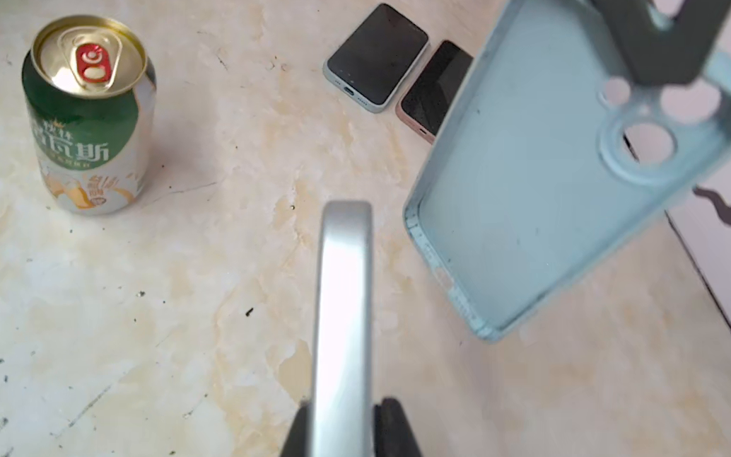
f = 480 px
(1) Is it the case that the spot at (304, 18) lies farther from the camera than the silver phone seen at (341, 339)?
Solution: Yep
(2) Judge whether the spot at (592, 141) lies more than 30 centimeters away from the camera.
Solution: Nope
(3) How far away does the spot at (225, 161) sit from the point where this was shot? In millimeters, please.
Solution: It's 375 millimeters away.
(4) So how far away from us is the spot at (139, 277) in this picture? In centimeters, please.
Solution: 31.4 centimeters, roughly.
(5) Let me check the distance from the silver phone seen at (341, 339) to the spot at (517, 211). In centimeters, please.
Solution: The distance is about 14.4 centimeters.
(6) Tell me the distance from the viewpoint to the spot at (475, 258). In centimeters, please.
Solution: The camera is 22.4 centimeters from the spot at (475, 258).
